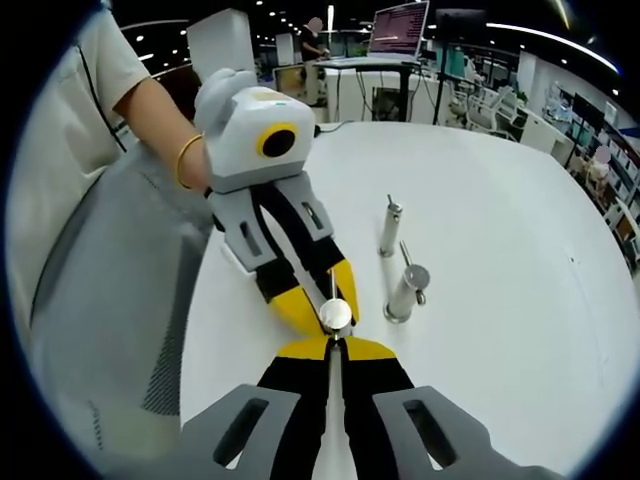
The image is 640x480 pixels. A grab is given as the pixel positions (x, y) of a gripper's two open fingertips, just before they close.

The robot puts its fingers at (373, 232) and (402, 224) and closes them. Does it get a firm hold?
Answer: Yes

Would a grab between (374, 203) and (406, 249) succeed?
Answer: Yes

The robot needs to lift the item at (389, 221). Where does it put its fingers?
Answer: [[370, 229], [401, 221]]

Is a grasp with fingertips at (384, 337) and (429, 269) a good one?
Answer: Yes

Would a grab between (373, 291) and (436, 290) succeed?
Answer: Yes

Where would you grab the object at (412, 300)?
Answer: [[383, 283], [430, 312]]

